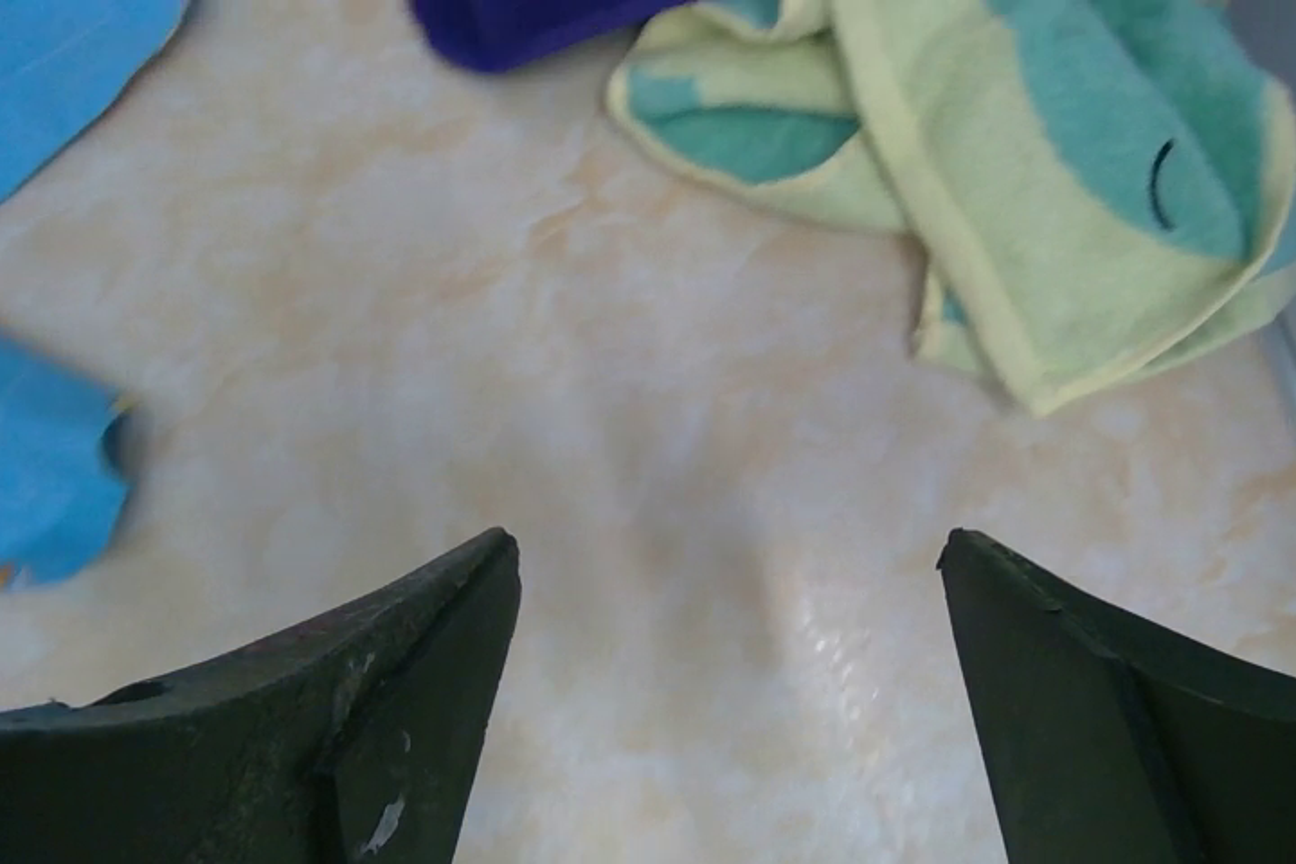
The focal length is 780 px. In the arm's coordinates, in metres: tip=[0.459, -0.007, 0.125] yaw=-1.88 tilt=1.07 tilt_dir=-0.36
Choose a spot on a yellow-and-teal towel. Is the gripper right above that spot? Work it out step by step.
Yellow-and-teal towel: at (1055, 134)
Spot straight below the gripper: (705, 565)
Error right in the picture ≈ 0.112 m
Error up in the picture ≈ 0.142 m
Picture right, in the arm's axes = (cos(yaw), sin(yaw)) = (cos(-1.88), sin(-1.88)) = (-0.304, -0.953)
Picture up, in the arm's axes = (-sin(yaw), cos(yaw)) = (0.953, -0.304)
Move = error right × picture right + error up × picture up = 0.112 × (-0.304, -0.953) + 0.142 × (0.953, -0.304) = (0.101, -0.150) m
Target = tip + move = (0.459, -0.007) + (0.101, -0.150) = (0.560, -0.157) m
Length of the move = √(0.101² + (-0.150)²) = 0.181 m
Lined up (within 0.02 m)? 0.181 ≥ 0.02, so no
